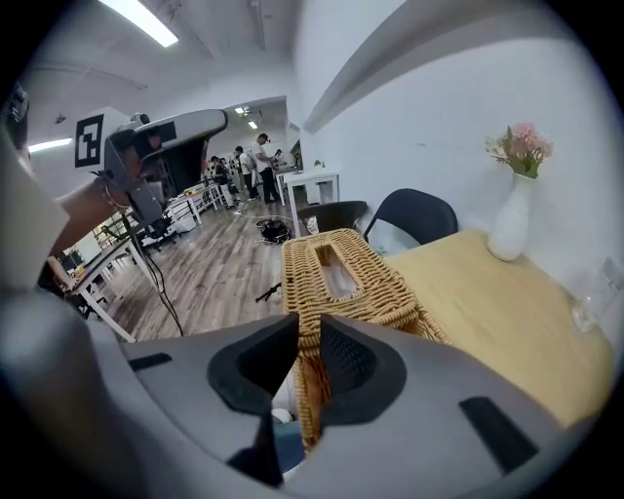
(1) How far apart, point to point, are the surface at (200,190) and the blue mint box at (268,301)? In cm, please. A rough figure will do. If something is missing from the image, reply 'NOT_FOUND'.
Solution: NOT_FOUND
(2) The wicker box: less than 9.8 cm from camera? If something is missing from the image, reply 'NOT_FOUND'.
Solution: No
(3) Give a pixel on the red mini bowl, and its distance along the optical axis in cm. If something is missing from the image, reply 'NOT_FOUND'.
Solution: NOT_FOUND
